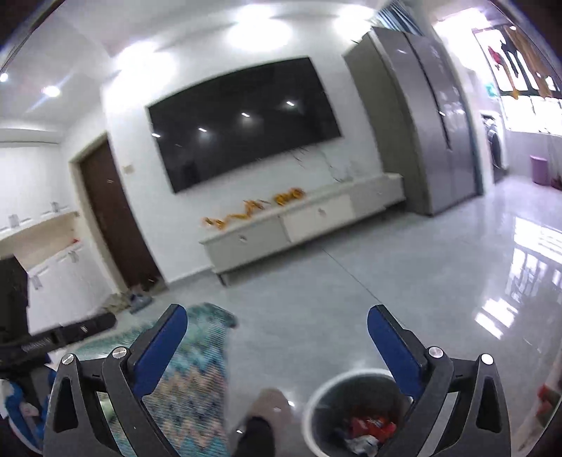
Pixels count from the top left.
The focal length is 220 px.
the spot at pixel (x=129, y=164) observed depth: 1.53 meters.
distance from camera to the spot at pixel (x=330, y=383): 0.43 meters.
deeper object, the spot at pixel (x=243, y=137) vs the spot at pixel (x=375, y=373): The spot at pixel (x=243, y=137).
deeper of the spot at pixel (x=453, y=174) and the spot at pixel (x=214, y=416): The spot at pixel (x=453, y=174).
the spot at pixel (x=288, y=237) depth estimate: 1.68 meters.
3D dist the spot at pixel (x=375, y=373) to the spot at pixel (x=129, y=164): 2.19 meters.
